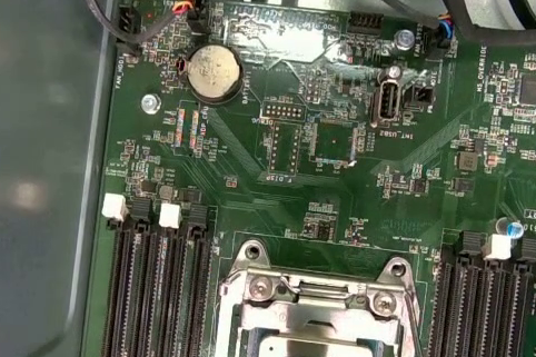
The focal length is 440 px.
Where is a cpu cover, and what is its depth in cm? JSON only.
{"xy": [310, 291], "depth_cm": 16.4}
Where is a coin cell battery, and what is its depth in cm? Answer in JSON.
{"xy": [214, 70], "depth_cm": 16.5}
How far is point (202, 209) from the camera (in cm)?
15.4
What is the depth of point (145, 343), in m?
0.169
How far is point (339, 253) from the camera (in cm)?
16.9
